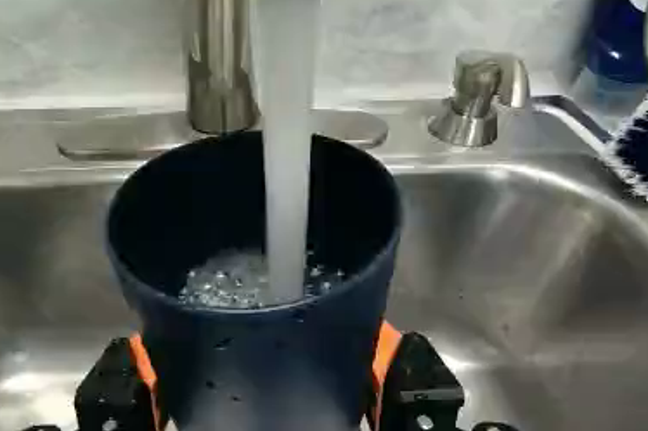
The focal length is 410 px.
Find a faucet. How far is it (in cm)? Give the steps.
Location: (487, 75)
Edge pixels: (466, 147), (505, 54)
Size in pixels = √((505 − 466)² + (147 − 54)²) = 101 px
Physical size ≈ 6.9 cm
Depth = focal length × physical size / size in pixels = 410 × 6.9 / 101 = 28.0 cm
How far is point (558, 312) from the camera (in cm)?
31.6
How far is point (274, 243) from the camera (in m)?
0.114
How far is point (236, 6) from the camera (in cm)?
22.4
